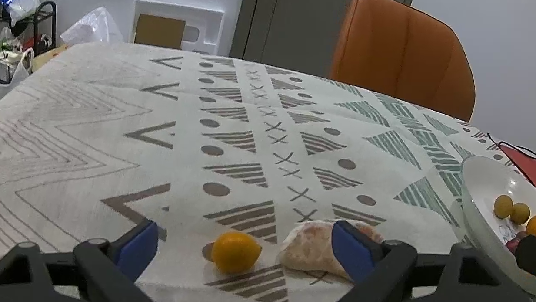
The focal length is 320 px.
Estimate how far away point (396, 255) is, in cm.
8.8
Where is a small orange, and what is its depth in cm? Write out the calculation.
Pixel: (236, 251)
Edges: (214, 241), (253, 264)
Size in pixels = √((253 - 214)² + (264 - 241)²) = 45 px
Physical size ≈ 2.6 cm
Depth = focal length · physical size / size in pixels = 320 · 2.6 / 45 = 18.5 cm
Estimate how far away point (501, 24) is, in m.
0.874
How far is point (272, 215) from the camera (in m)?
0.213
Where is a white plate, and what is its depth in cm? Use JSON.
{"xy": [487, 178], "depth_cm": 30.5}
